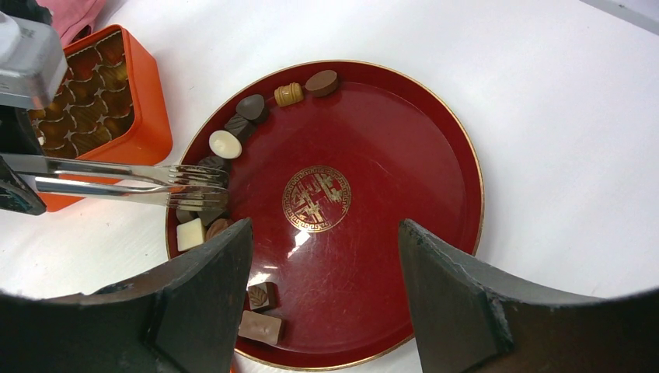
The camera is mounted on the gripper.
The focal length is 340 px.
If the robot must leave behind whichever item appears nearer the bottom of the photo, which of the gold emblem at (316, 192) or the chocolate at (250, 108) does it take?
the chocolate
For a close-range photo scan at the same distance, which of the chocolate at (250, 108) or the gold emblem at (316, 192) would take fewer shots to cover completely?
the chocolate
